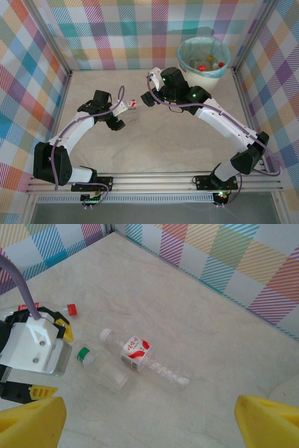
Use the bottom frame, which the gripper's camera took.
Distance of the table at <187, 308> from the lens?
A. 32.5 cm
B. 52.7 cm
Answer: B.
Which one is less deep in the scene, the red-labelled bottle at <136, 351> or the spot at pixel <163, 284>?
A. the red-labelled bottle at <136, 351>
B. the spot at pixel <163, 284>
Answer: A.
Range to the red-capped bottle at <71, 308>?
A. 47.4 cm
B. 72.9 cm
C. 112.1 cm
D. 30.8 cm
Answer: A.
